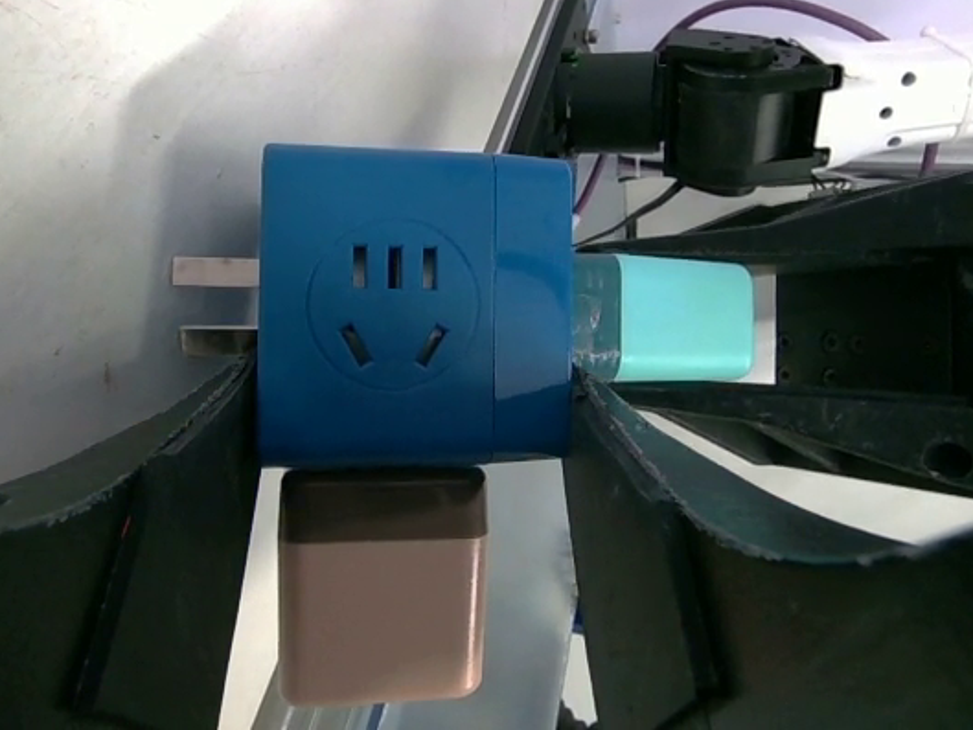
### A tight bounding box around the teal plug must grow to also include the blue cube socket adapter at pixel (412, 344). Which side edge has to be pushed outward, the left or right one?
left

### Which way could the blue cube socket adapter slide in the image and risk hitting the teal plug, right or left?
right

